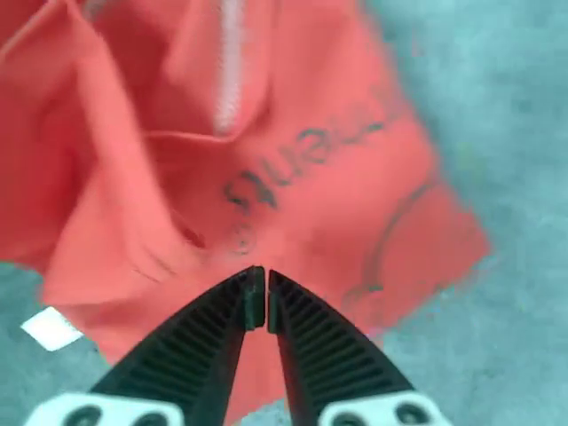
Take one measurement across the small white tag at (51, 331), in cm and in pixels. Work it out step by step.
Actual size ≈ 2.0 cm
Edges: (34, 315), (67, 345)
Apparent size = √((67 − 34)² + (345 − 315)²) = 45 px
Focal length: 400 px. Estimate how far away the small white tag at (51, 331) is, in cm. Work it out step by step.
Depth = focal length × actual size / apparent size = 400 × 2.0 / 45 = 17.8 cm
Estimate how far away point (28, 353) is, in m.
0.185
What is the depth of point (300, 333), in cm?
10.2
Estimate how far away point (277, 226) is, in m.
0.166
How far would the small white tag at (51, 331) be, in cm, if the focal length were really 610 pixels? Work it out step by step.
Depth = focal length × actual size / apparent size = 610 × 2.0 / 45 = 27.1 cm
